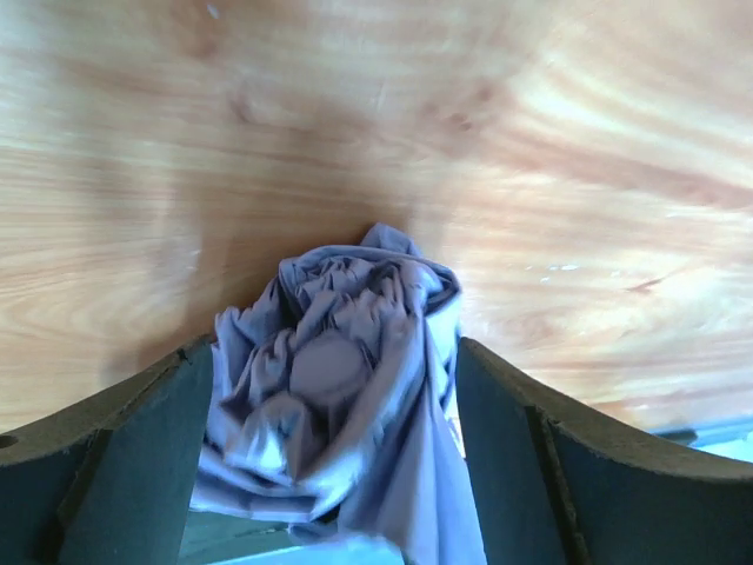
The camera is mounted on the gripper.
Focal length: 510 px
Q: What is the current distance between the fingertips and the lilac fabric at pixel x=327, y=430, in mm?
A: 30 millimeters.
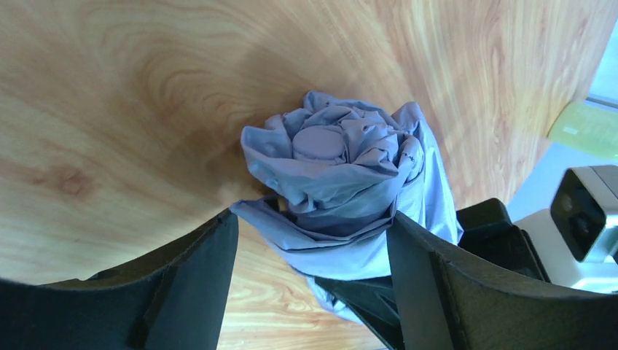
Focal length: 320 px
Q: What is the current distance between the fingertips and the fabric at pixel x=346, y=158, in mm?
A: 33 millimeters.
